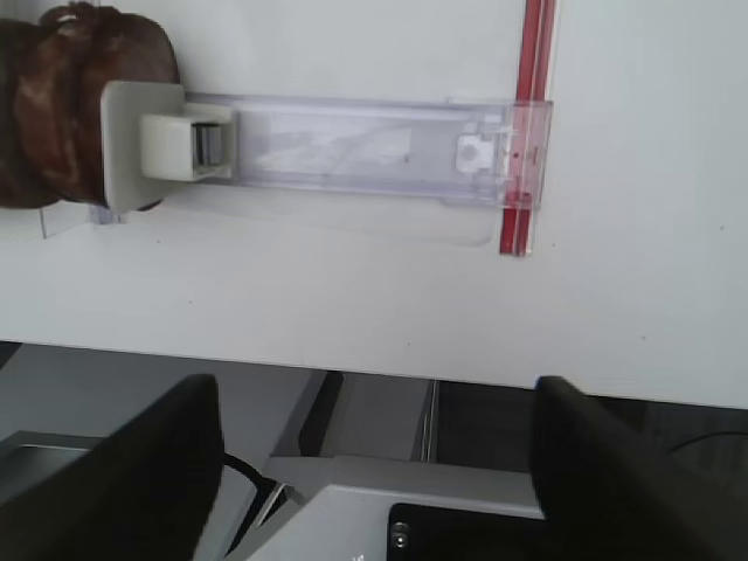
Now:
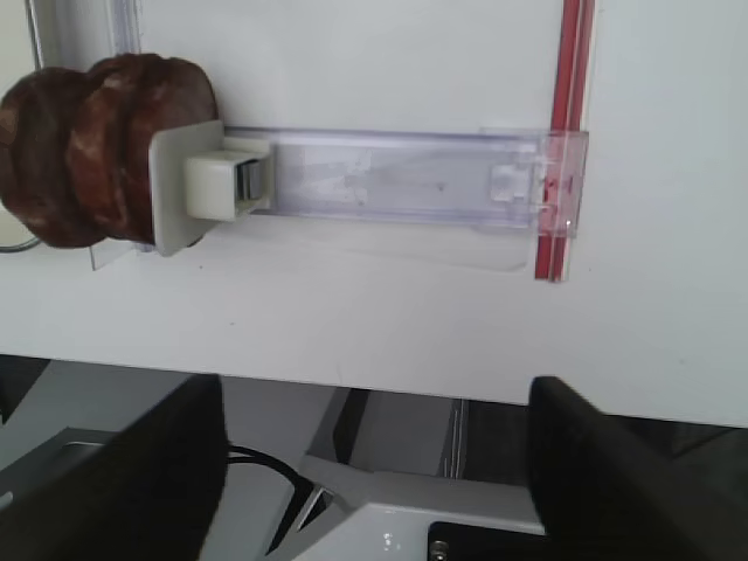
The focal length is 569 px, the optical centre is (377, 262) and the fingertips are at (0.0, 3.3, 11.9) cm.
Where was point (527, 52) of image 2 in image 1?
[492, 21]
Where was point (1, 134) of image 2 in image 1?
out of view
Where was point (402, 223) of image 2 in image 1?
[367, 195]
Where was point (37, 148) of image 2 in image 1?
out of view
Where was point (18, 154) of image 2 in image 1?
out of view
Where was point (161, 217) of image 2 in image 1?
[113, 172]
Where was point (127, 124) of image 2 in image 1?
[81, 75]
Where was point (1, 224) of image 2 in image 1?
out of view
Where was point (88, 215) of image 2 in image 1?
[37, 171]
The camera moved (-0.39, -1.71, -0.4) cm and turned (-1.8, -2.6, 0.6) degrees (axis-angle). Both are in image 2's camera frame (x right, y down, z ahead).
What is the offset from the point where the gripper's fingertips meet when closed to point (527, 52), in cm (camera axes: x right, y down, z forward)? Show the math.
Same point in image 1: (492, 21)
Lens distortion: small
With the camera's turn undone = (492, 21) rotated by (1.8, 2.6, -0.6) degrees = (518, -4)
Shift in y = -4 - 52 = -56 px
Pixels from centre = -4 - 262 = -266 px
Depth = (focal length * move down - pixels from centre * move ahead) / shift = (569 * (-1.71) - (-266) * (-0.4)) / (-56) = (-972.99 - 106.4) / (-56) = -1079.39 / (-56) = 19.3 cm
Right of the camera = (x - centre x) * depth / focal length = (527 - 377) * 19.3 / 569 = 5.1 cm
Down from the camera = (y - centre y) * depth / focal length = (52 - 262) * 19.3 / 569 = -7.1 cm
Offset = (right, down, depth) - fingertips = (5.1, -7.1, 19.3) - (0.0, 3.3, 11.9) = (5.1, -10.4, 7.4) cm
If I closed now, would that point be between the fingertips? no
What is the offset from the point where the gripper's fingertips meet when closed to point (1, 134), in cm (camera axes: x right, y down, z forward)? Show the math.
Same point in image 1: out of view, so can't triangulate
Depth by eye ~ 16.4 cm
Right of the camera ~ -10.7 cm
Down from the camera ~ -3.6 cm
Offset = (right, down, depth) - fingertips = (-10.7, -3.6, 16.4) - (0.0, 3.3, 11.9) = (-10.7, -6.9, 4.5) cm
If I closed now, would that point be between the fingertips? no
